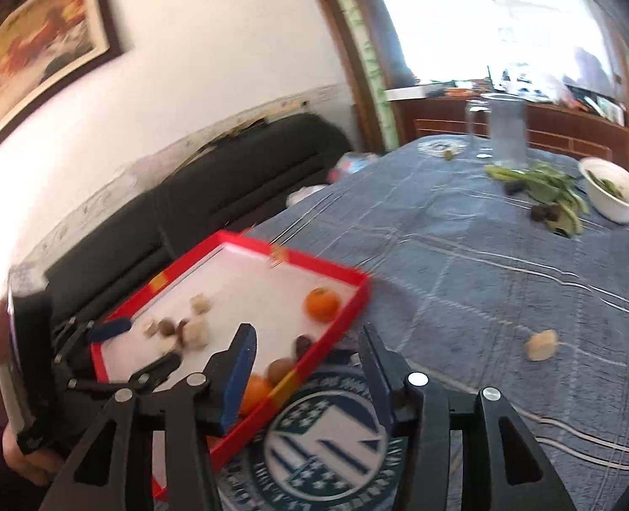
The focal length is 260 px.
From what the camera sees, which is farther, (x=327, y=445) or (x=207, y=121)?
(x=207, y=121)

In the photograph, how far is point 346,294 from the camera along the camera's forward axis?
247 mm

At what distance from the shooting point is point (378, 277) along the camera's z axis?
0.860ft

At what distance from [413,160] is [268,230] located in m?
0.339

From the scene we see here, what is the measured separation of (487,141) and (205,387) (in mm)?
709

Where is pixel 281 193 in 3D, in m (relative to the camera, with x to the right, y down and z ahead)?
(-0.142, -0.272, 1.110)

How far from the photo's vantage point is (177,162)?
1021 millimetres

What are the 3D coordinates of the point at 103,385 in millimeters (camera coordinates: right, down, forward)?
(-159, 98, 128)

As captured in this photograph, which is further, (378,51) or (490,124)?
(378,51)

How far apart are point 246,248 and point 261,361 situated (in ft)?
0.605

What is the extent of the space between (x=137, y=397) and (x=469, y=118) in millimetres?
531

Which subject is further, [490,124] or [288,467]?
[490,124]

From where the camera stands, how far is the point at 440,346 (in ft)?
0.580

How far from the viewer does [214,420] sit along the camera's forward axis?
0.057 metres

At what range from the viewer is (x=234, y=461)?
137 millimetres

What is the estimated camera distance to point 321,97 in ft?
4.620

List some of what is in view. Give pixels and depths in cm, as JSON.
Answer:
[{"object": "blue patterned tablecloth", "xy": [457, 251], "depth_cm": 25.4}]

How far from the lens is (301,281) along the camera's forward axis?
0.283 metres
